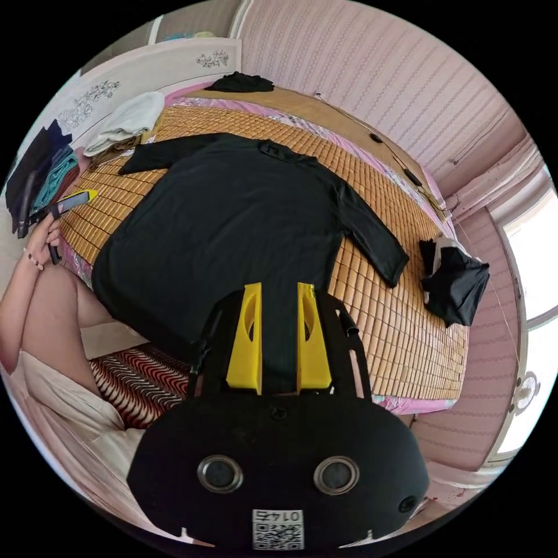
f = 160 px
Point (391, 357) sits 40.1 cm from the camera.
Checking point (151, 268) against point (211, 153), the one with less depth is point (151, 268).
The distance between the camera and point (315, 210) comes out to 46.6 cm.
From the viewpoint of this photo, point (283, 362) is 33.2 cm away.
From point (283, 362) to point (211, 153) it is 68.4 cm.
